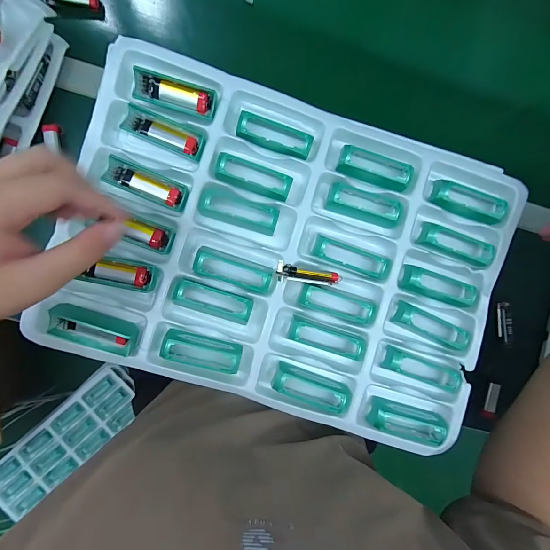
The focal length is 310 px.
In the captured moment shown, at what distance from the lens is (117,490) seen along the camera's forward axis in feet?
0.70

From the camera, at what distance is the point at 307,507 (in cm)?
22.5

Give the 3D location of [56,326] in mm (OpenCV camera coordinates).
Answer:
(-210, 49, 295)

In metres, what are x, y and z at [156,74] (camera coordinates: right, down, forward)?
(-0.116, -0.198, 0.302)

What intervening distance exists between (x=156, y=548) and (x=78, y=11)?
0.57m

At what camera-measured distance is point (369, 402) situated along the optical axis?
1.096 feet

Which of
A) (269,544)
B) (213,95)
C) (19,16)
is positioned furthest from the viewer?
(19,16)

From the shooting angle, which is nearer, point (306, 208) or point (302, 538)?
point (302, 538)

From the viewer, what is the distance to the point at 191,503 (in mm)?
208

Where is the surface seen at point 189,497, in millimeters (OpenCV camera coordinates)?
(-59, 154, 212)

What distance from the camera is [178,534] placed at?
0.19 meters

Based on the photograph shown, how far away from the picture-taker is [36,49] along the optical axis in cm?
35.4

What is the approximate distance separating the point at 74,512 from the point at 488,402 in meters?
0.49

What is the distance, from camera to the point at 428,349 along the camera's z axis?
0.33m

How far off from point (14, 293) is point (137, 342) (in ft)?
0.44

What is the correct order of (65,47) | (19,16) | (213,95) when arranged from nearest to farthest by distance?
1. (213,95)
2. (19,16)
3. (65,47)

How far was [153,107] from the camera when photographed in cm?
31.0

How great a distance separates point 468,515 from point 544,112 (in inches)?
34.72

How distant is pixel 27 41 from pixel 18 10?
0.04m

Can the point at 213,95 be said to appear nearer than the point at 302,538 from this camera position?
No

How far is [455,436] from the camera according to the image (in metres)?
0.33

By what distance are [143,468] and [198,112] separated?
0.32 metres
